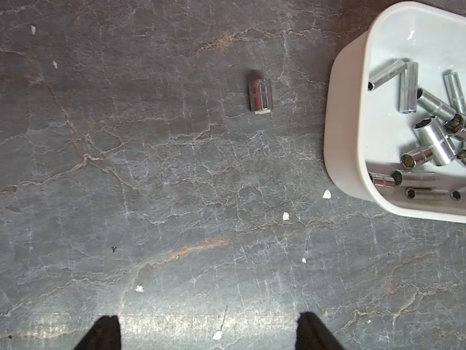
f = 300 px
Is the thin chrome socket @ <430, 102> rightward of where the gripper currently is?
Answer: yep
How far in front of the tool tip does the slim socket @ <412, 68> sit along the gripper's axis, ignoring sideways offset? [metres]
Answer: 0.254
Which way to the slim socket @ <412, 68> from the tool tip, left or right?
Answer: right
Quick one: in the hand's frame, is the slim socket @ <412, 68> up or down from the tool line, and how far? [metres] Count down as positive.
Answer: -0.025
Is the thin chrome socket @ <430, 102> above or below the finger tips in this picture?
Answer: above
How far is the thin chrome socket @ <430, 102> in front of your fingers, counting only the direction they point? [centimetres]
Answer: 24.1
